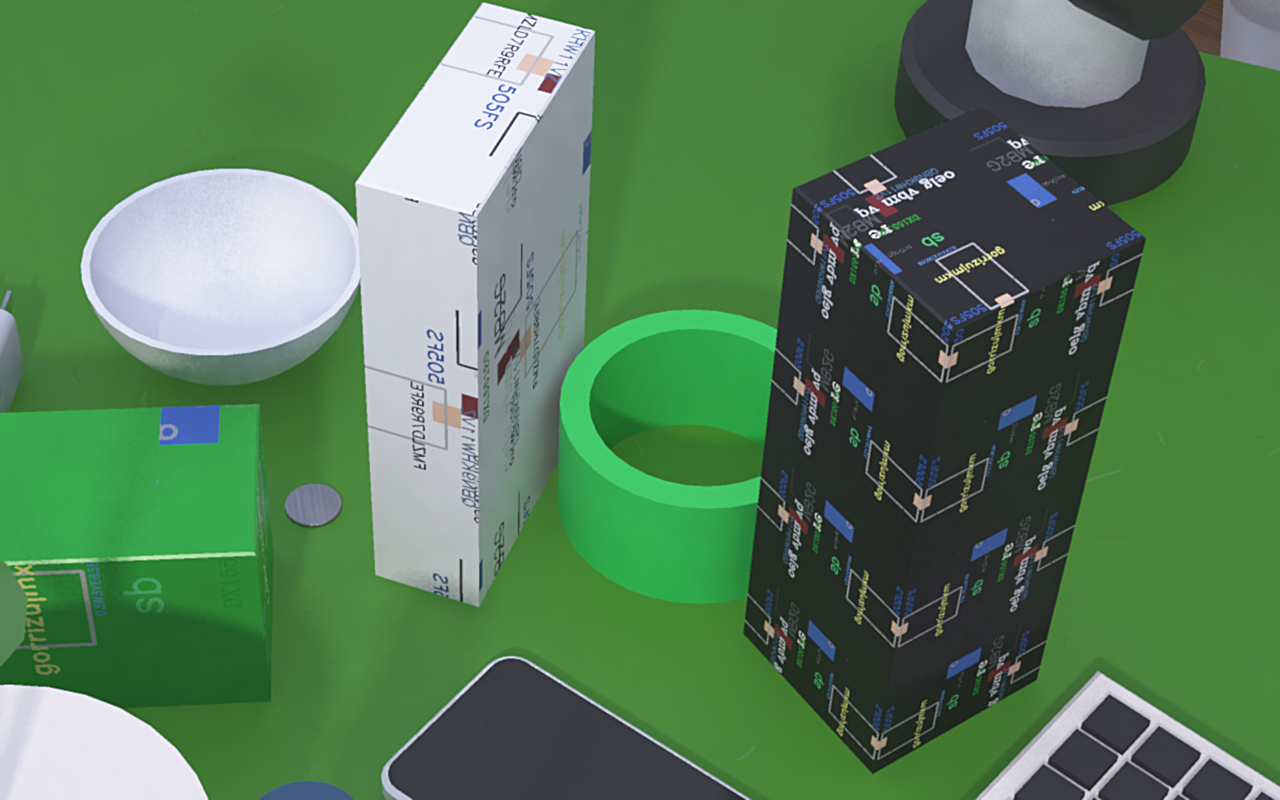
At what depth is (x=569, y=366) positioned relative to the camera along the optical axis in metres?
0.865

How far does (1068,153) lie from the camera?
0.974 m

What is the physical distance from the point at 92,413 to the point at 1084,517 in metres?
0.347

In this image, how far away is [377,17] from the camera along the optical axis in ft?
3.516

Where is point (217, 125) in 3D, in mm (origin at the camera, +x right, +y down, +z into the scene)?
(-174, -113, 1015)

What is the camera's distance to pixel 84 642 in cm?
77.6

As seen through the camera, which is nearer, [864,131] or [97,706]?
[97,706]

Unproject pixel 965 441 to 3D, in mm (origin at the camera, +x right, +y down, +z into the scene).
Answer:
(92, 12, 697)

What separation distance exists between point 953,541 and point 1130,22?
0.934 feet

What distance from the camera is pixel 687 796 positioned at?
0.776m

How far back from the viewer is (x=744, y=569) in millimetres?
835

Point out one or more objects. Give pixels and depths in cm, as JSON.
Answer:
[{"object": "bowl", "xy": [223, 274], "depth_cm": 94.2}]

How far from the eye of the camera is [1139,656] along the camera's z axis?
83.5cm

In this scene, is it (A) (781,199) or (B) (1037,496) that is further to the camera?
(A) (781,199)

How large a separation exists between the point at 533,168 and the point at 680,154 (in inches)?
10.41

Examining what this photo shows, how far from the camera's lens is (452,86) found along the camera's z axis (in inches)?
29.75

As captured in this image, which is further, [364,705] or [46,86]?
[46,86]

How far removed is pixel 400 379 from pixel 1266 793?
302mm
